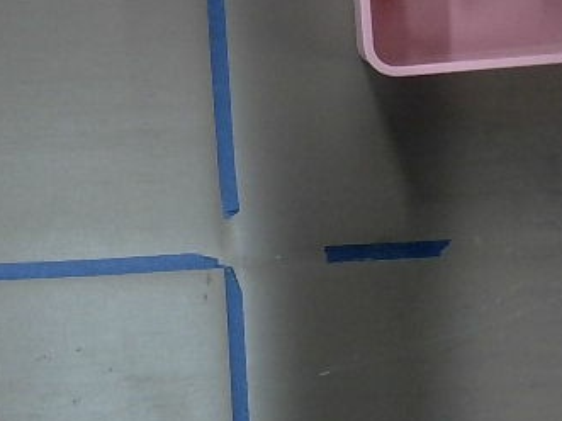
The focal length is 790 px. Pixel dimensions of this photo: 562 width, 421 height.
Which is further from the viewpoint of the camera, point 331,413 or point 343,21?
point 331,413

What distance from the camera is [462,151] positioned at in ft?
1.52

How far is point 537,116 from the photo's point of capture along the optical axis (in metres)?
0.46

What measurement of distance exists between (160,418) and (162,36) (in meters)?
0.23

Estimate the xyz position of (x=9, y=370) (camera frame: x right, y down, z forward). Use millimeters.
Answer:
(-165, 98, 476)

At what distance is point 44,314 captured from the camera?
0.47m

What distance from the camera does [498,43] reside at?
1.483 ft

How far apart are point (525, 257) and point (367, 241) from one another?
0.09m

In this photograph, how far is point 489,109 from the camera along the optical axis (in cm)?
45.9

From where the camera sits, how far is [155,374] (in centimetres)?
47.8

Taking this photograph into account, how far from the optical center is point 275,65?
17.85 inches

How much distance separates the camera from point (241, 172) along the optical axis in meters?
0.46

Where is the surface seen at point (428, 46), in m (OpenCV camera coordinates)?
(0.084, -0.094, 0.451)

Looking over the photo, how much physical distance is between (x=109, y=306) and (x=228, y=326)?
7.2 cm

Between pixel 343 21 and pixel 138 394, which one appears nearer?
pixel 343 21

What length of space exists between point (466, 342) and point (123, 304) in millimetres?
208

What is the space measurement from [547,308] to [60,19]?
0.33 metres

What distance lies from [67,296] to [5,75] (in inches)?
5.29

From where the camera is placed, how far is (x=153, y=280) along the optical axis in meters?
0.47

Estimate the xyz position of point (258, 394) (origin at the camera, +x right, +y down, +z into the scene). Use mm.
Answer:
(-14, 112, 481)
